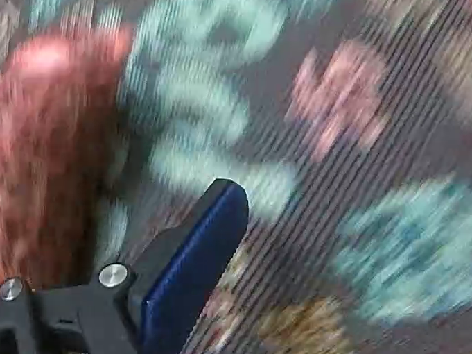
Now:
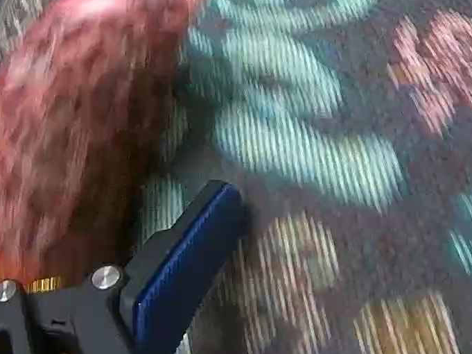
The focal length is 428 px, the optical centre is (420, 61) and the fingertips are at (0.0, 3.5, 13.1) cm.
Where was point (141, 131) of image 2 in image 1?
[88, 163]
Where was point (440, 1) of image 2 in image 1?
[341, 29]
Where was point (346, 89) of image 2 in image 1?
[254, 117]
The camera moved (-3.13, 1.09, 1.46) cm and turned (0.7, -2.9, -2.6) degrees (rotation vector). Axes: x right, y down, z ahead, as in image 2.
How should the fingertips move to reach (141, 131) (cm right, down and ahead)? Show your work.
Same point in image 1: (88, 163)
Lens distortion: too large to triangulate
Depth by eye ~ 10.7 cm
Right of the camera ~ -8.3 cm
Down from the camera ~ 2.1 cm
Offset = (right, down, depth) - fingertips = (-8.3, 2.1, 10.7) - (0.0, 3.5, 13.1) = (-8.3, -1.4, -2.4) cm
If I closed now, would that point be between the fingertips? no
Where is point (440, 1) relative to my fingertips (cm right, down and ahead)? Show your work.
Same point in image 1: (341, 29)
Lens distortion: small
With the camera's turn undone = (341, 29) rotated by (-0.7, 2.9, 2.6) degrees = (365, 31)
Disparity in x = 365 - 440 = -75 px
Pixels from centre = 365 - 420 = -55 px
Depth = (focal length * move right - pixels from centre * move ahead) / disparity = (428 * (-3.13) - (-55) * 1.46) / (-75) = (-1339.64 - (-80.3)) / (-75) = -1259.34 / (-75) = 16.8 cm
Right of the camera = (x - centre x) * depth / focal length = (440 - 420) * 16.8 / 428 = 0.8 cm
Down from the camera = (y - centre y) * depth / focal length = (1 - 61) * 16.8 / 428 = -2.4 cm
Offset = (right, down, depth) - fingertips = (0.8, -2.4, 16.8) - (0.0, 3.5, 13.1) = (0.8, -5.9, 3.7) cm
If I closed now, would that point be between the fingertips? no
